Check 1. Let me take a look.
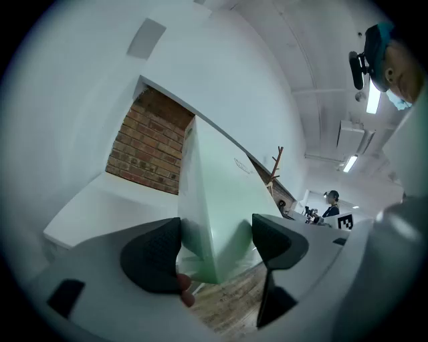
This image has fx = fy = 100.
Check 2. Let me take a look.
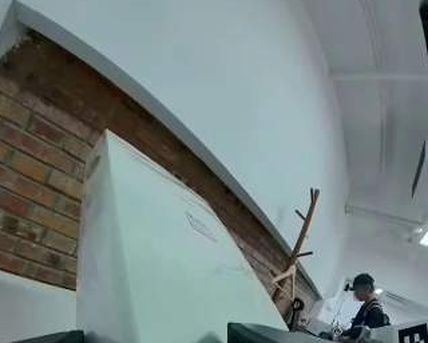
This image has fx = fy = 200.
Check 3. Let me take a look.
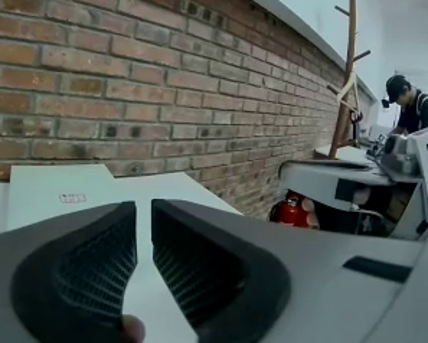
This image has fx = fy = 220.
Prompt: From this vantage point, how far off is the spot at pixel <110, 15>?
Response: 39.5 centimetres.

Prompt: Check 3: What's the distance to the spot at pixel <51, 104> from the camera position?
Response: 39.2 centimetres.

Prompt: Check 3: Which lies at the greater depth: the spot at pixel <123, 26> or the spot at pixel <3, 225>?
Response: The spot at pixel <123, 26>.

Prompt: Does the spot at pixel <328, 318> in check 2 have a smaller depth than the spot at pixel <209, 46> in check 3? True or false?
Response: False.

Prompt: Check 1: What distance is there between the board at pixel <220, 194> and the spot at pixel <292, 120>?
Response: 230.8 centimetres.

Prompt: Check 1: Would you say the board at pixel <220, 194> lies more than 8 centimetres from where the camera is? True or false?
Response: True.

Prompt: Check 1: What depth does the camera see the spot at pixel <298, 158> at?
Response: 221.5 centimetres.

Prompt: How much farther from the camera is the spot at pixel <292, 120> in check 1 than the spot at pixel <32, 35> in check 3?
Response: 127.9 centimetres.

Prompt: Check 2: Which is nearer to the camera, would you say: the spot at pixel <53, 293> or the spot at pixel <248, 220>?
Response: The spot at pixel <53, 293>.

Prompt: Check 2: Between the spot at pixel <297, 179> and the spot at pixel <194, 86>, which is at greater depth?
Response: The spot at pixel <297, 179>.

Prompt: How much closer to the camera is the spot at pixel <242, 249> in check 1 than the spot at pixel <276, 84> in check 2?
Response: 104.0 centimetres.

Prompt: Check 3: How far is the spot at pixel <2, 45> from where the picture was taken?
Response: 25.4 centimetres.

